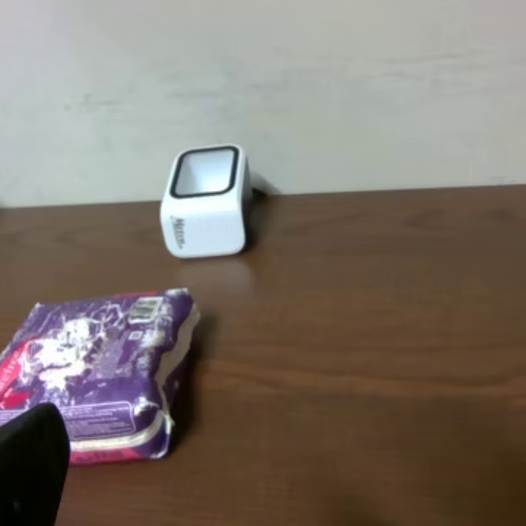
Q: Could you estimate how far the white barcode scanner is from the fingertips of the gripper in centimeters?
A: 41.5 centimeters
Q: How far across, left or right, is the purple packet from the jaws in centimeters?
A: left: 13.0 centimeters
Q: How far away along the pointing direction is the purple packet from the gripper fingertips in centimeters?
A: 16.1 centimeters
